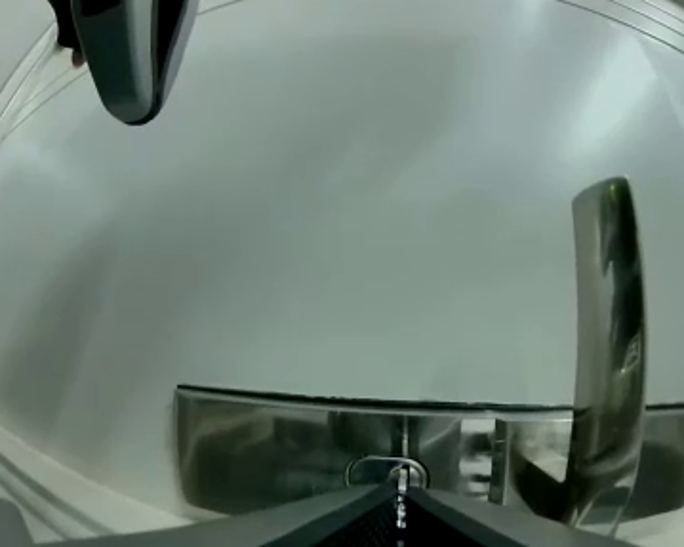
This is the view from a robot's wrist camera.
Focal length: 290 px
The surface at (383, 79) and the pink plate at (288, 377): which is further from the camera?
The camera can't see the pink plate from here.

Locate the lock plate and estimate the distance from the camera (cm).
(269, 446), 13.4 cm

